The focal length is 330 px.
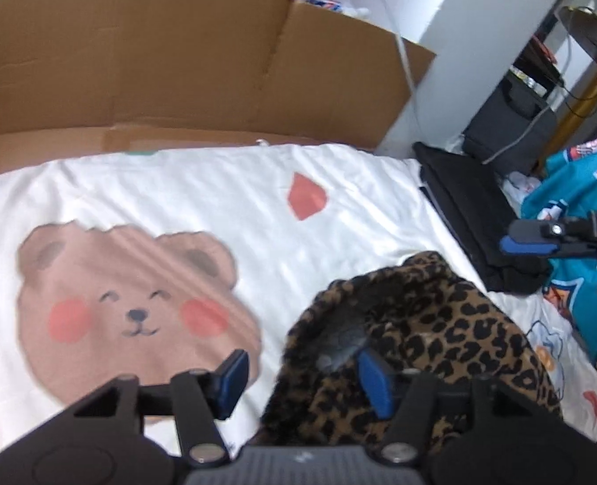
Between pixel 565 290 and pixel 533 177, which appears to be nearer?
pixel 565 290

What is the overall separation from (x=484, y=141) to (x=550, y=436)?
94.5 cm

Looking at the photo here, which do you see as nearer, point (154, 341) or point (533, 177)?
point (154, 341)

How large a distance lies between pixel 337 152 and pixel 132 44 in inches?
12.99

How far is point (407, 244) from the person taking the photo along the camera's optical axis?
0.408m

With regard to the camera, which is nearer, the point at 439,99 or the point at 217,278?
the point at 217,278

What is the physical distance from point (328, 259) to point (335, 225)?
0.179 ft

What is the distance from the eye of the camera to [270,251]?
32.5cm

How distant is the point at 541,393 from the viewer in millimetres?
208

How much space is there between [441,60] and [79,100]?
1.820ft

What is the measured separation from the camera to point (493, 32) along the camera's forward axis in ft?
1.324

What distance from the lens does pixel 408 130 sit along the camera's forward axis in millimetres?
548

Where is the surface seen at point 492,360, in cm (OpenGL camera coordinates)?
(17.8, -10.4, -24.6)

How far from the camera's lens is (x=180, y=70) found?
375mm

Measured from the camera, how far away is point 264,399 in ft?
0.747

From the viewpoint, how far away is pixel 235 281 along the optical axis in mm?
287

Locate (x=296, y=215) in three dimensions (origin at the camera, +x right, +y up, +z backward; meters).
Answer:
(-0.002, 0.030, -0.371)

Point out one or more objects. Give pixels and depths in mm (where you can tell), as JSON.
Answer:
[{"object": "folded black garment", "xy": [470, 215], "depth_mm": 457}, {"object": "teal jersey", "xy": [589, 215]}, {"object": "leopard-print garment", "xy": [430, 347], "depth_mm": 286}, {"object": "white bear-print sheet", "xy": [200, 215], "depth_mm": 321}, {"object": "cardboard wall", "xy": [174, 65], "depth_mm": 367}]
